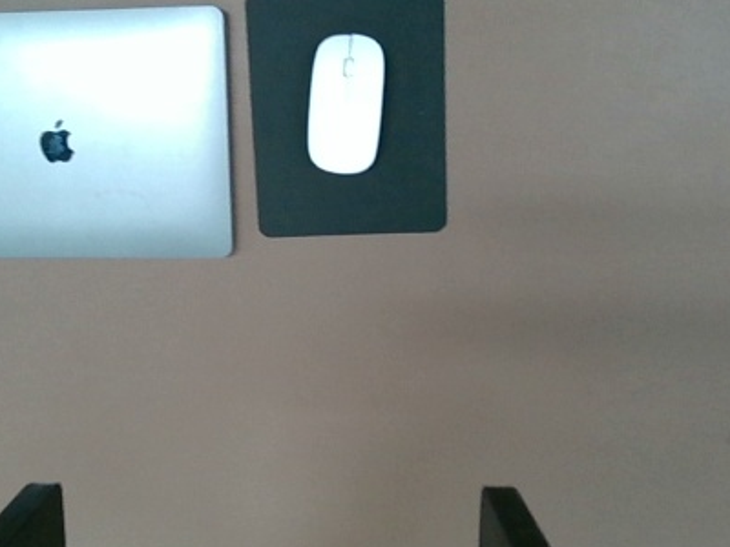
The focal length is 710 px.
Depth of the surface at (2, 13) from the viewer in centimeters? 57.3
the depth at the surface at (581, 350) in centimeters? 64.3
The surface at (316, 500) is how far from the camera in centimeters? 67.4
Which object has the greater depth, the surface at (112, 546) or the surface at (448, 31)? surface at (112, 546)
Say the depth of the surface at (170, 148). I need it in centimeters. 59.5
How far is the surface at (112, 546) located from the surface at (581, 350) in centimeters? 48.5
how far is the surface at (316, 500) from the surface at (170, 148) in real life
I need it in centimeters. 35.3
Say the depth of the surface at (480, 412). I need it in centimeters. 65.5
